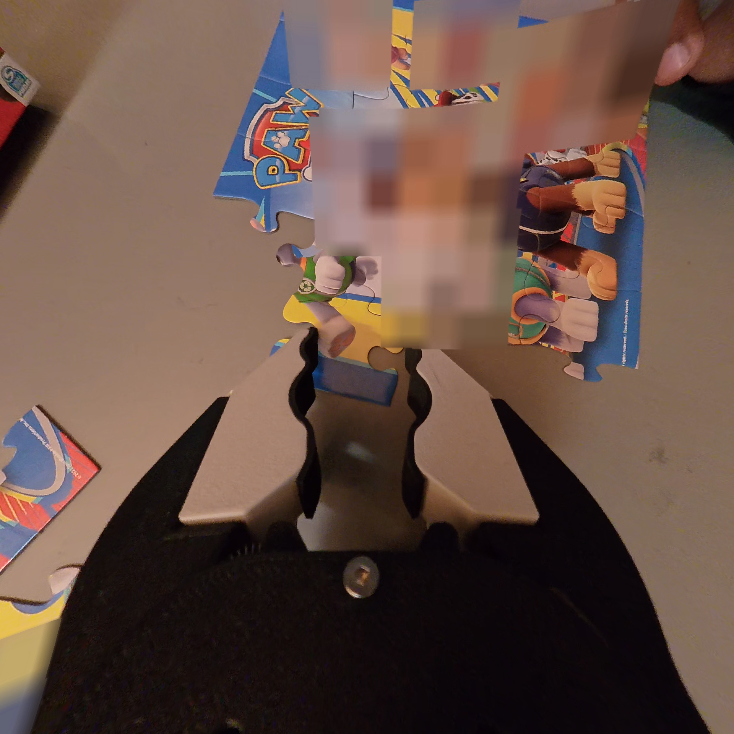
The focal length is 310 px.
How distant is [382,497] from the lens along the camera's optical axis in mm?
138

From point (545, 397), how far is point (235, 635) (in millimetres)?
151

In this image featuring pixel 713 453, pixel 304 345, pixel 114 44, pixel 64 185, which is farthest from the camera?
pixel 114 44

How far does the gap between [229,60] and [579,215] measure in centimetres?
22.6

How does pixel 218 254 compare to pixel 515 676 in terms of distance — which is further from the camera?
pixel 218 254

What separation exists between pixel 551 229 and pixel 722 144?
0.125 metres

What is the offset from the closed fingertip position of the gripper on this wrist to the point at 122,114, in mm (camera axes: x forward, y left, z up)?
(24, 140, 130)

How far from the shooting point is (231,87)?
0.600 feet

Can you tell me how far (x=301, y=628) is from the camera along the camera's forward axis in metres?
0.045

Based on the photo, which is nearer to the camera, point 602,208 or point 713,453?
point 713,453

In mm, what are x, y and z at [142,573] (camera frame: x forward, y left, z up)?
(54, 39, -36)

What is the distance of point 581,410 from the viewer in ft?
0.488

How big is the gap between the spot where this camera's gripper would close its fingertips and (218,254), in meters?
0.090

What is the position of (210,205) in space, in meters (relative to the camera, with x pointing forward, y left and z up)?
(0.166, 0.084, 0.087)

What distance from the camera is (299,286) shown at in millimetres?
158

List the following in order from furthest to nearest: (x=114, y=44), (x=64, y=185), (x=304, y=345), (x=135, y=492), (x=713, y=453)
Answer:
1. (x=114, y=44)
2. (x=64, y=185)
3. (x=713, y=453)
4. (x=304, y=345)
5. (x=135, y=492)

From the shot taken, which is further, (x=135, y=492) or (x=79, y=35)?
(x=79, y=35)

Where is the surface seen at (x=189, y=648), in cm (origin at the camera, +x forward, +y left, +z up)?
(4.3, 2.5, -3.9)

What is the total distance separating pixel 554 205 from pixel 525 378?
10.1 centimetres

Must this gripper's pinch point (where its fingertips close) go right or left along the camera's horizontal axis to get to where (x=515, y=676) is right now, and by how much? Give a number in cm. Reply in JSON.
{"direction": "right", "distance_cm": 2.0}

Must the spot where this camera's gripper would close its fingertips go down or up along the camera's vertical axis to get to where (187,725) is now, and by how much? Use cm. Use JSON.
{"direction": "down", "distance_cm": 5.7}

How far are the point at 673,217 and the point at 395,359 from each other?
0.583ft

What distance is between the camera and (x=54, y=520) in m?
0.132

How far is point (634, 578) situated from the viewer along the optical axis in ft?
0.177

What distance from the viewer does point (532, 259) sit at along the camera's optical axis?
16.5 centimetres

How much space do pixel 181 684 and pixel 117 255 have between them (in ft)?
0.611

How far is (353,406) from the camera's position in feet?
0.480
